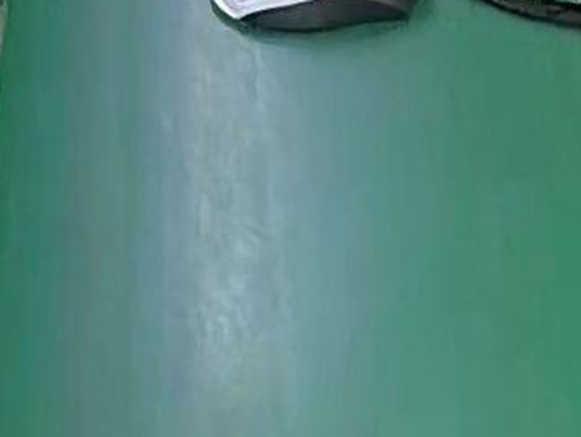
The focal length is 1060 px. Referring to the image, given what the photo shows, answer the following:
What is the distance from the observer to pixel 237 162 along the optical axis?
0.480 m

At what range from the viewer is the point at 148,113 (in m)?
0.504

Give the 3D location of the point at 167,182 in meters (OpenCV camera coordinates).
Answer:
(-0.054, -0.016, 0.474)

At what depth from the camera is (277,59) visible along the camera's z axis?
53.0cm

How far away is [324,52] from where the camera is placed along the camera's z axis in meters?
0.532

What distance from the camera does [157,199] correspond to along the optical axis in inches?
18.61

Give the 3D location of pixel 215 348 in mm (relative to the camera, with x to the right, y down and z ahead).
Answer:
(-29, 51, 426)

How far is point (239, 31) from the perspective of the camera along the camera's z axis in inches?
21.21

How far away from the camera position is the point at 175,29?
55.5 cm

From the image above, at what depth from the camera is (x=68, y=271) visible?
47.3 cm

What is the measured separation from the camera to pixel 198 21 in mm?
547
